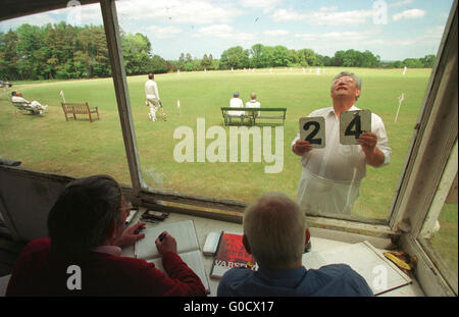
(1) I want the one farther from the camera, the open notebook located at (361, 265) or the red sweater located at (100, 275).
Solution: The more distant is the open notebook.
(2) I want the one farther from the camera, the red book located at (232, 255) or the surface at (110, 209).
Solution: The more distant is the red book located at (232, 255).
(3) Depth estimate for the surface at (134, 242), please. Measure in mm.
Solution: I'd estimate 987 millimeters.
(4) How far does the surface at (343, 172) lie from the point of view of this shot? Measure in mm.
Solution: The surface at (343, 172) sits about 1073 millimeters away.
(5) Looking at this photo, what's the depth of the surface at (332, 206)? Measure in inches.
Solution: The camera is 46.0 inches from the surface at (332, 206).
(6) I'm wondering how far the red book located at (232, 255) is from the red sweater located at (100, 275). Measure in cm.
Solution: About 43.3 centimeters apart.
